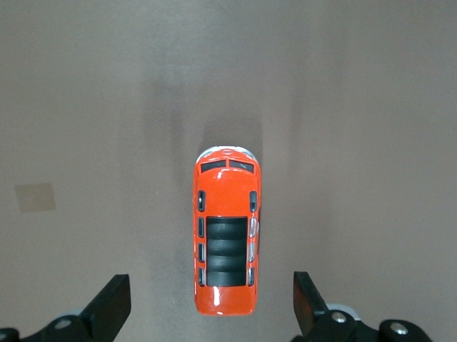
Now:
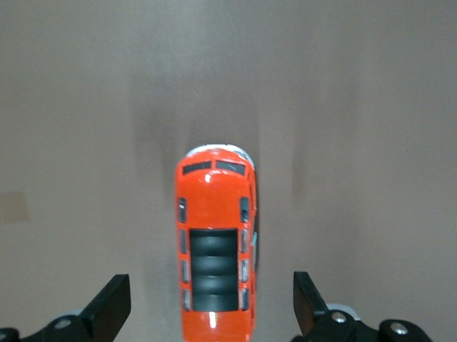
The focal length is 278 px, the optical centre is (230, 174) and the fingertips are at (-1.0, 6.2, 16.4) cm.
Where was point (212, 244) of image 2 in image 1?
[225, 230]
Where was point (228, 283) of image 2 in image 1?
[238, 262]
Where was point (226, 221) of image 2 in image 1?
[238, 210]
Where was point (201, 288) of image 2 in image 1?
[215, 266]
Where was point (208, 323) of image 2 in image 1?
[220, 297]
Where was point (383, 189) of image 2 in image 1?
[364, 186]
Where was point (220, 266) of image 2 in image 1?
[231, 248]
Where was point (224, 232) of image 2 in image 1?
[236, 220]
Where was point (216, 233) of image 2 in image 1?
[229, 220]
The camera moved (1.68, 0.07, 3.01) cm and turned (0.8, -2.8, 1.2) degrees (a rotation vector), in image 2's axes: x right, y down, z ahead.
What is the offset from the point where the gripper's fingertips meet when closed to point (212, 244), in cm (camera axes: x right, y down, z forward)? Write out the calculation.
In image 1: (225, 230)
Lens distortion: small
With the camera's turn undone = (225, 230) rotated by (-0.8, 2.8, -1.2) degrees = (240, 234)
Shift in x = 240 - 212 = 28 px
Pixels from centre = 240 - 230 = 10 px
Depth = (focal length · move right - pixels from centre · move ahead) / shift = (278 · 1.68 - 10 · 3.01) / 28 = (467.04 - 30.1) / 28 = 436.94 / 28 = 15.6 cm
Right of the camera = (x - centre x) · depth / focal length = (212 - 230) · 15.6 / 278 = -1.0 cm
Down from the camera = (y - centre y) · depth / focal length = (244 - 174) · 15.6 / 278 = 3.9 cm
Offset = (right, down, depth) - fingertips = (-1.0, 3.9, 15.6) - (-1.0, 6.2, 16.4) = (0.0, -2.3, -0.8) cm
Is that point where the fingertips would close? no
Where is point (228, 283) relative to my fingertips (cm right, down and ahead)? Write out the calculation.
In image 1: (238, 262)
Lens distortion: small
With the camera's turn undone = (238, 262) rotated by (-0.8, 2.8, -1.2) degrees = (254, 266)
Shift in x = 254 - 228 = 26 px
Pixels from centre = 254 - 230 = 24 px
Depth = (focal length · move right - pixels from centre · move ahead) / shift = (278 · 1.68 - 24 · 3.01) / 26 = (467.04 - 72.24) / 26 = 394.8 / 26 = 15.2 cm
Right of the camera = (x - centre x) · depth / focal length = (228 - 230) · 15.2 / 278 = -0.1 cm
Down from the camera = (y - centre y) · depth / focal length = (283 - 174) · 15.2 / 278 = 6.0 cm
Offset = (right, down, depth) - fingertips = (-0.1, 6.0, 15.2) - (-1.0, 6.2, 16.4) = (0.9, -0.2, -1.2) cm
Is that point where the fingertips would close? yes
